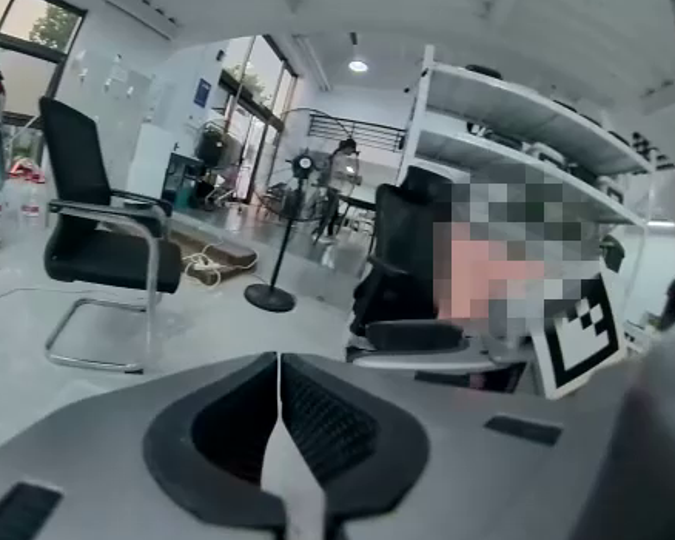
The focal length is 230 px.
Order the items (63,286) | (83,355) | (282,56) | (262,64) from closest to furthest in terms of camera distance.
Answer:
(83,355) < (63,286) < (262,64) < (282,56)

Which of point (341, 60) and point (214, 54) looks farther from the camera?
point (341, 60)

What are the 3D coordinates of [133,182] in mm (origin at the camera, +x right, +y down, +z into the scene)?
(-2490, -1050, 2044)

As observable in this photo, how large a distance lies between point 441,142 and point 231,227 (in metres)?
2.354

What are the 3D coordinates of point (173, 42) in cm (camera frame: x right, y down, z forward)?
(-224.8, -341.0, 191.6)

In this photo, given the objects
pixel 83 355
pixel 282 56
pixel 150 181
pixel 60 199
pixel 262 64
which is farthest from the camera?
pixel 282 56

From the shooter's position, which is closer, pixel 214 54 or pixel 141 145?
pixel 141 145

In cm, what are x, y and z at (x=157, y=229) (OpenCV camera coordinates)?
(-54.5, -11.6, 57.0)

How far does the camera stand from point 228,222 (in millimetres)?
2819

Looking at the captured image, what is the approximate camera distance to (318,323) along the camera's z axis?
5.922 ft

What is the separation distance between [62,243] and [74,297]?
74.3 centimetres

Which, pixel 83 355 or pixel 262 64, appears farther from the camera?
pixel 262 64

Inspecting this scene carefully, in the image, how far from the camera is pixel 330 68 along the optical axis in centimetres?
586.6

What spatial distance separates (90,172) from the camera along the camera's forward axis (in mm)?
539

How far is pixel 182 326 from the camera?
3.672ft

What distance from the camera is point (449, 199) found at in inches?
47.79

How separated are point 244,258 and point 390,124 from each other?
701.1cm

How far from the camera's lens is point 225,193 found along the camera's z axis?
4165 millimetres

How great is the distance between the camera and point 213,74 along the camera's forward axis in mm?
2927

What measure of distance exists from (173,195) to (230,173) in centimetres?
161.8

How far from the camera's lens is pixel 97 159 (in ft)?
2.000

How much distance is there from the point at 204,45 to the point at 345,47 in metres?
3.910

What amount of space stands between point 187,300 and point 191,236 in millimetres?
951
